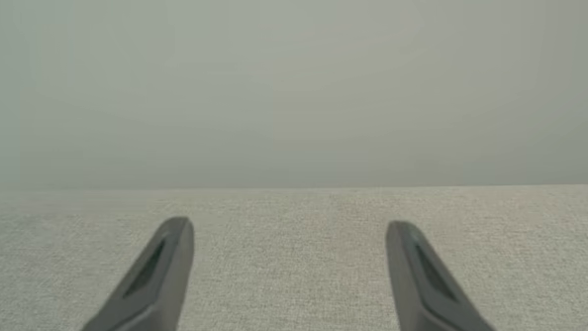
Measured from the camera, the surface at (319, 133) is 59 centimetres away.
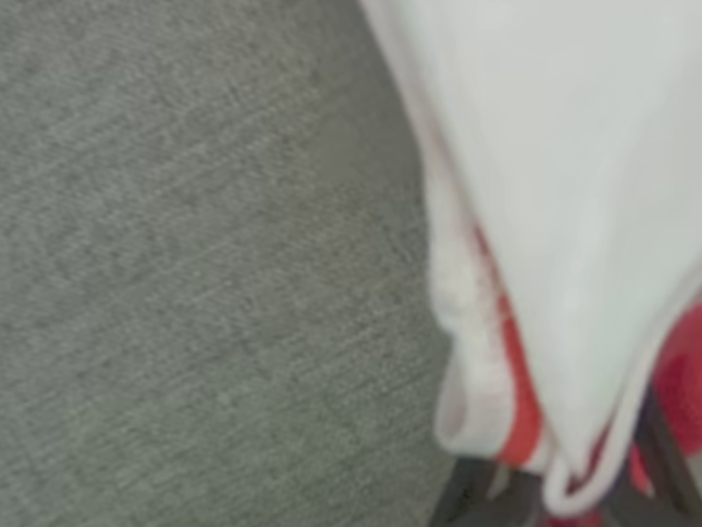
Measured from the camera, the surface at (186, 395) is 13 centimetres away.
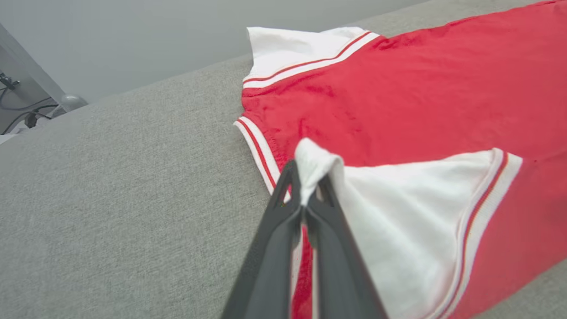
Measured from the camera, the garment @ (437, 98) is 22 centimetres away.
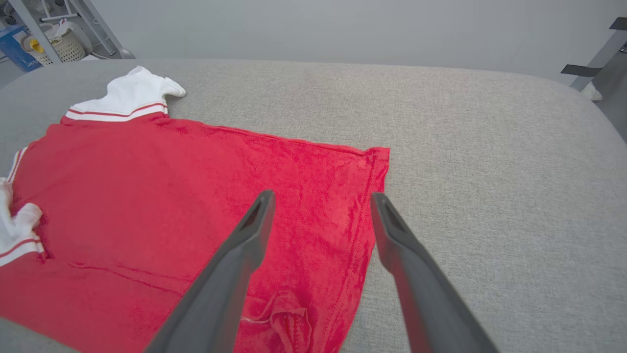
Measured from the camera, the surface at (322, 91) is 30 centimetres away.
